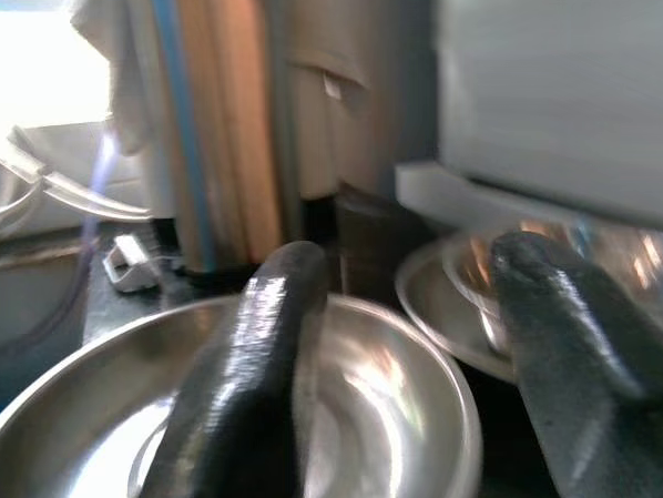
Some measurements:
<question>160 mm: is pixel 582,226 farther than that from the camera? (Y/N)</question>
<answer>Y</answer>
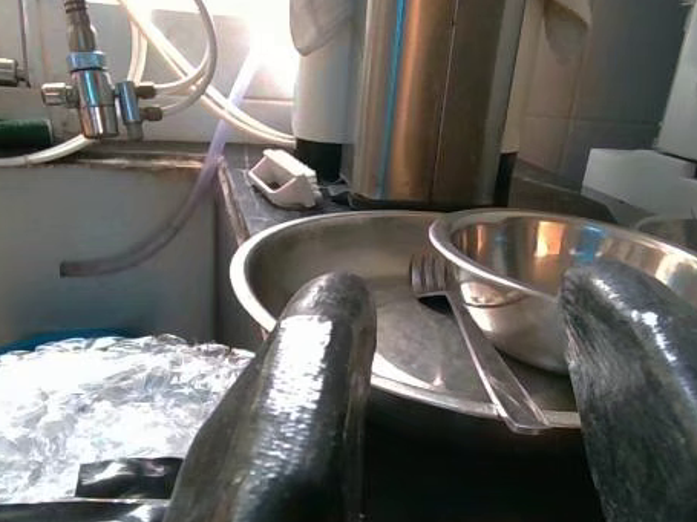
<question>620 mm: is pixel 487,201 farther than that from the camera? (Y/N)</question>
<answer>N</answer>
